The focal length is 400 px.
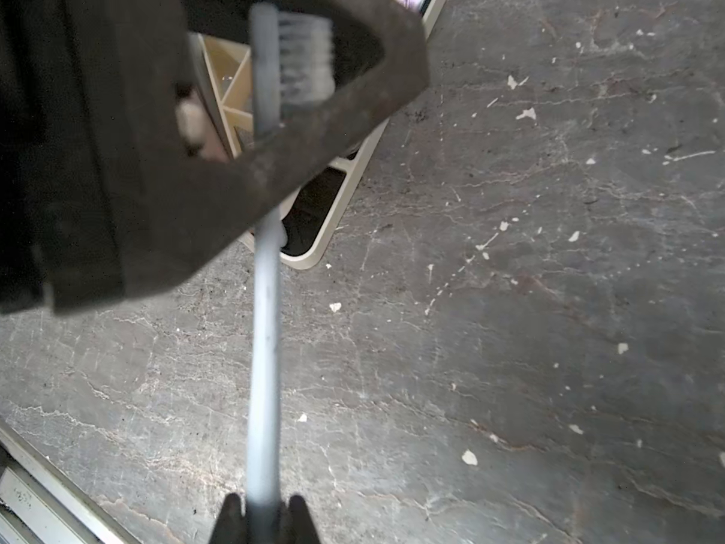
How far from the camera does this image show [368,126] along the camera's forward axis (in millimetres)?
86

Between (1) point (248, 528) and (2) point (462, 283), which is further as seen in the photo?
(2) point (462, 283)

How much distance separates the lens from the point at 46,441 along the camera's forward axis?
269 millimetres

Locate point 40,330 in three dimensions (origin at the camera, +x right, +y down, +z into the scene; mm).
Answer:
(-274, 47, 293)

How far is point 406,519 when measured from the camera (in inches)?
9.34

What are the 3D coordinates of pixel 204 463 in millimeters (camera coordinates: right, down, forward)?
(-107, 122, 254)

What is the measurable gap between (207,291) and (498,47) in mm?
254

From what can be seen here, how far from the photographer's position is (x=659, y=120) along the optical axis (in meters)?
0.277

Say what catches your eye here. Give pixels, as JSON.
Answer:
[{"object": "grey toothbrush", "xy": [264, 357]}]

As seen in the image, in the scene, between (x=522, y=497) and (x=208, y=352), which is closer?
(x=522, y=497)

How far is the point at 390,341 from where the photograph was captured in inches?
10.30

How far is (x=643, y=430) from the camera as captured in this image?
9.42 inches

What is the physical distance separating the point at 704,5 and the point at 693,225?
12.7cm

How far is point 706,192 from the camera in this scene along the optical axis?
10.41 inches

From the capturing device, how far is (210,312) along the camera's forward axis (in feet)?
0.917

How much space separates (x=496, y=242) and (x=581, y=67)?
0.380 ft

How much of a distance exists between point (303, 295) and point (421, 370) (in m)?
0.087
